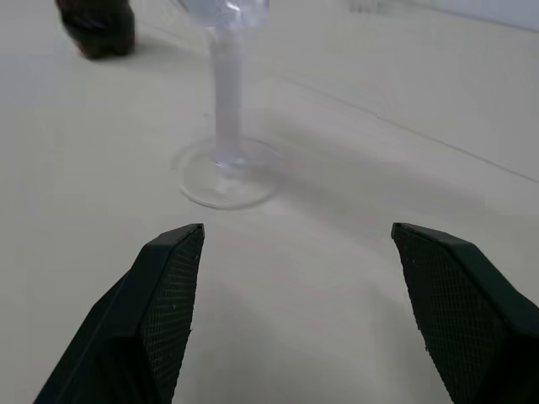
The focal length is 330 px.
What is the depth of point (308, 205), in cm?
19.1
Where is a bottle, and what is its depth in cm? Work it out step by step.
Position in the image: (99, 25)
Endpoints: (66, 29), (134, 29)
Span in pixels = 134 - 66 = 68 px
True span ≈ 5.8 cm
Distance from the camera = focal length · true span / span in pixels = 330 · 5.8 / 68 = 28.1 cm
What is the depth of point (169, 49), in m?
0.34
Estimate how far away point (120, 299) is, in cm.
6.3
